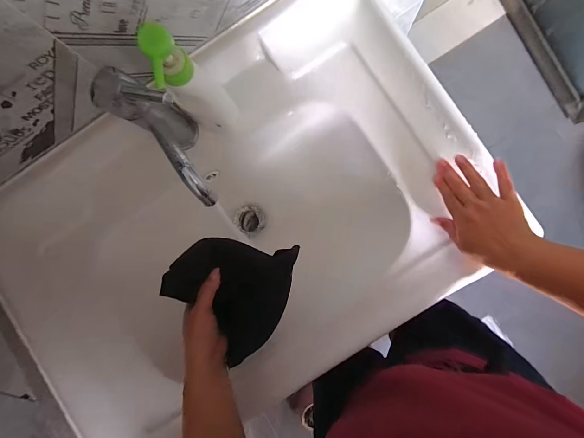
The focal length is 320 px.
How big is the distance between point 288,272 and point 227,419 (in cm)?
19.8

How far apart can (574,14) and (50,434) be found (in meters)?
1.668

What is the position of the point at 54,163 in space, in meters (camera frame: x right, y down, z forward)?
(-0.352, -0.083, 0.478)

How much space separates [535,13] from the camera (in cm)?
116.3

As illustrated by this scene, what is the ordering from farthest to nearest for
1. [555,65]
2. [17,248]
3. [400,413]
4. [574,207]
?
[574,207], [555,65], [17,248], [400,413]

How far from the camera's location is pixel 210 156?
0.517 m

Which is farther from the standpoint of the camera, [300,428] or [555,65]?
[555,65]

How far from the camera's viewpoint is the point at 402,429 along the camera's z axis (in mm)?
343

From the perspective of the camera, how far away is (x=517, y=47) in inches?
46.91

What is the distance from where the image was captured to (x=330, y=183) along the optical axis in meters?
0.574

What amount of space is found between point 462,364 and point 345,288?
214mm

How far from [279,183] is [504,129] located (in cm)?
118.6

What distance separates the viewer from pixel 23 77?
1.126 ft

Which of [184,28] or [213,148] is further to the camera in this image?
[213,148]

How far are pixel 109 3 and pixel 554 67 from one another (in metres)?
1.485

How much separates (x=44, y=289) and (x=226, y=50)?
1.538 feet

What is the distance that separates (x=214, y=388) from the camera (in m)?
0.410

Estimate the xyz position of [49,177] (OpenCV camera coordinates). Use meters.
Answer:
(-0.366, -0.062, 0.487)

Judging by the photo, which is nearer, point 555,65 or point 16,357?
point 16,357

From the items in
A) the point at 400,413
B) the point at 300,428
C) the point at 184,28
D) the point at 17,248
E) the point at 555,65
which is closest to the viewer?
the point at 400,413

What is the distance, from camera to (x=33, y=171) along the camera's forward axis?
1.554 feet

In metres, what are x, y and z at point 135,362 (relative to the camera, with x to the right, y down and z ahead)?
(-0.260, 0.237, 0.537)

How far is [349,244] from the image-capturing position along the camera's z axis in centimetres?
58.3
